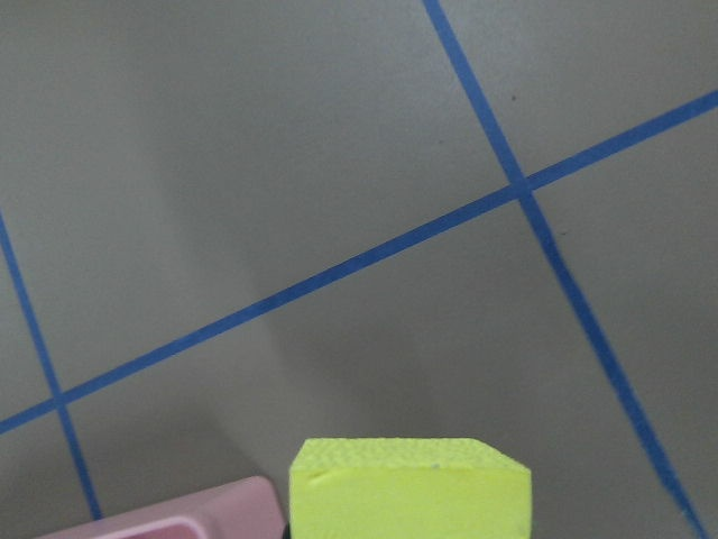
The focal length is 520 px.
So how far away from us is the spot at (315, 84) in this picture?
about 379 mm
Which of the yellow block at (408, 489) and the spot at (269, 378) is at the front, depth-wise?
the yellow block at (408, 489)
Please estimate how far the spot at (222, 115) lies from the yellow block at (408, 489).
about 341 mm
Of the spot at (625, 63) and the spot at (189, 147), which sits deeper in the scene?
the spot at (189, 147)
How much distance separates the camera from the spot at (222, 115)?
about 397 mm
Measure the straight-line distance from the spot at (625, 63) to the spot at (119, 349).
about 415 mm
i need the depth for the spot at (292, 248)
about 377 mm
